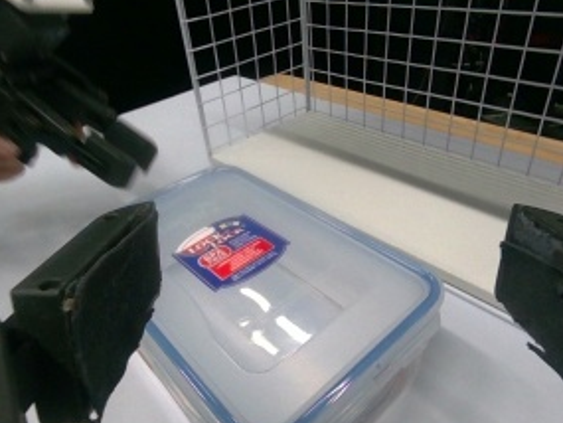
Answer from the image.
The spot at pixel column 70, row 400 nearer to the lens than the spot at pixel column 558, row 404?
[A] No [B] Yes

B

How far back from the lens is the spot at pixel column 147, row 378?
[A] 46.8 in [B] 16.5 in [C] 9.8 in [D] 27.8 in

C

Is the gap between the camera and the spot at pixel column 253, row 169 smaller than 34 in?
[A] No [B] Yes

B

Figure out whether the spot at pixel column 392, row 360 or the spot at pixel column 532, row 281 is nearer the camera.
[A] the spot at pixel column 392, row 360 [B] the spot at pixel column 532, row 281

B

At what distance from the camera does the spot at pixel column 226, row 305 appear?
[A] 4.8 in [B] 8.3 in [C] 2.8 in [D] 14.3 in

B

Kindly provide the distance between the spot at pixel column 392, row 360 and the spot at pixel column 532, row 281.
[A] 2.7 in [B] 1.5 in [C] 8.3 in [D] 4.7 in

D

